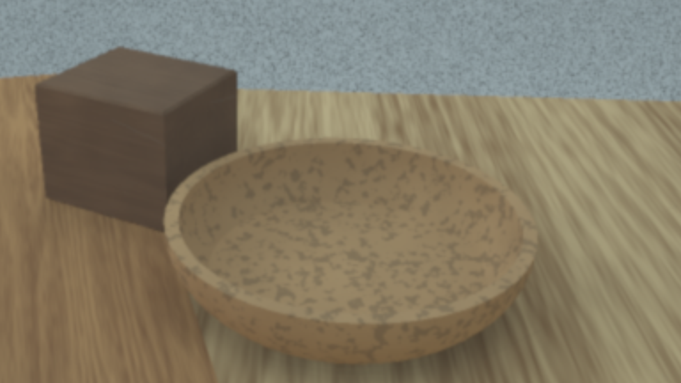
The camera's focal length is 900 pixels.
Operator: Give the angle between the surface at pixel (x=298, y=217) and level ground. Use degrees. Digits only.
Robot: 0
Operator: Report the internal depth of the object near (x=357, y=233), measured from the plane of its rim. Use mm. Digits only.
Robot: 22
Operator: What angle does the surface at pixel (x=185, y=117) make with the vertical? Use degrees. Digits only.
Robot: 0
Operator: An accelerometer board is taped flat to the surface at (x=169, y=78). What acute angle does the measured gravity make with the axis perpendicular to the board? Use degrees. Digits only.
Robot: 0
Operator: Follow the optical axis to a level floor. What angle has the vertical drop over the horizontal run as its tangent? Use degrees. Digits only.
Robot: 28
